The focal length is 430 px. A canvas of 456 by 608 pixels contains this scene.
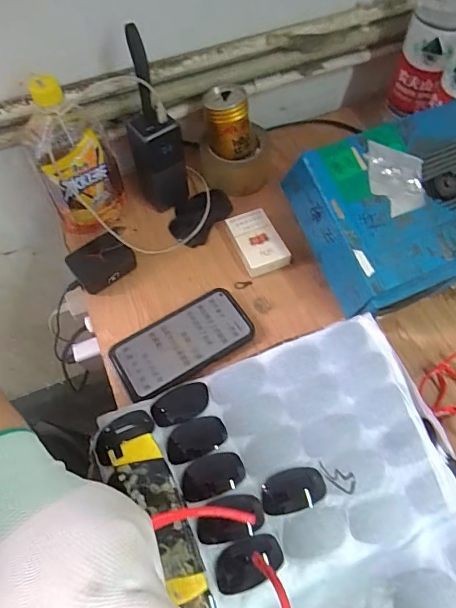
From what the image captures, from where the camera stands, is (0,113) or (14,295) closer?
(0,113)

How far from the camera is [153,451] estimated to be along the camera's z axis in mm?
356

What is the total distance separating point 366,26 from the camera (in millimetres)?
627

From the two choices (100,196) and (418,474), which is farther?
(100,196)

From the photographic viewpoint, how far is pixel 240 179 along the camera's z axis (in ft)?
2.031

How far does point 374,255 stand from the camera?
45.6 centimetres

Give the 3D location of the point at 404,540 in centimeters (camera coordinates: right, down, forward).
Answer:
(14.6, 19.5, 35.2)

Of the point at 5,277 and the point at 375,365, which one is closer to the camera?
the point at 375,365

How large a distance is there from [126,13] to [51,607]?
1.823ft

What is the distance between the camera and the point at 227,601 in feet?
1.084

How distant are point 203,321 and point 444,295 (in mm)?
310

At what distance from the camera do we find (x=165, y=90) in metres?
0.576

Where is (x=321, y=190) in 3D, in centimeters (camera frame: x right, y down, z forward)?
(10.1, -12.3, 46.3)

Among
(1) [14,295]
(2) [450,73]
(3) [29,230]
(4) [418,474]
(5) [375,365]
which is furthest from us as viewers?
(1) [14,295]

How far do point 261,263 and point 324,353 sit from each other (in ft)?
0.569

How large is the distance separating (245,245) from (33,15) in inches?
13.68

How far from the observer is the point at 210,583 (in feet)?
1.080

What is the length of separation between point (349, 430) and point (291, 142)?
0.487 metres

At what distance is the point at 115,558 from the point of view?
0.574 ft

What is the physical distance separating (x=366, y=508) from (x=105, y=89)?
0.544m

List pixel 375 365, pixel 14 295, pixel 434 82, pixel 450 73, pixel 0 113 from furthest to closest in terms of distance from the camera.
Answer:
pixel 14 295
pixel 434 82
pixel 450 73
pixel 0 113
pixel 375 365

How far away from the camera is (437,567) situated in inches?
13.13

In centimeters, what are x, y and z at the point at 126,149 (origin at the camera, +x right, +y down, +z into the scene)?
(-14.7, -22.4, 61.8)
